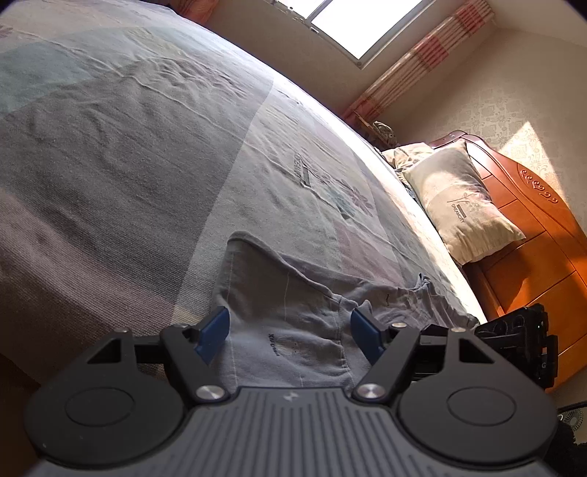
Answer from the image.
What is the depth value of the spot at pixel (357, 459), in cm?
4.0 cm
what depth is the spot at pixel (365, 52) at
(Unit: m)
2.084 m
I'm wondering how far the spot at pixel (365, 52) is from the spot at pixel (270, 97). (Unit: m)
2.191 m
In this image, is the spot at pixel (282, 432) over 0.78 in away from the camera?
yep
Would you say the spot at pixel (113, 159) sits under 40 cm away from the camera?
yep
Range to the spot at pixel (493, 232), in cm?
89.9 cm
